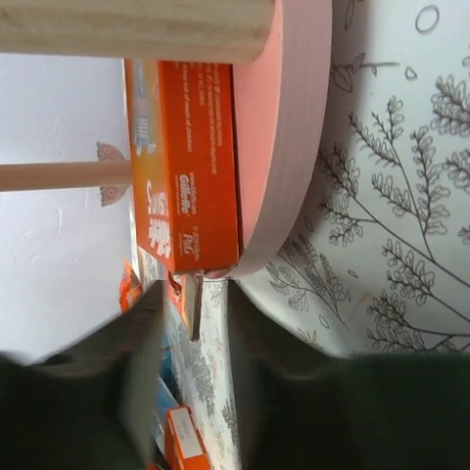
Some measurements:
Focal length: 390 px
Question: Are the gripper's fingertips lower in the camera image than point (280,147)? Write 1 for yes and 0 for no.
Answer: 1

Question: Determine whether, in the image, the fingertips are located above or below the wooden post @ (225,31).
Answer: below

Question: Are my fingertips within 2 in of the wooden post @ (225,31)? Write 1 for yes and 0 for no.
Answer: 0

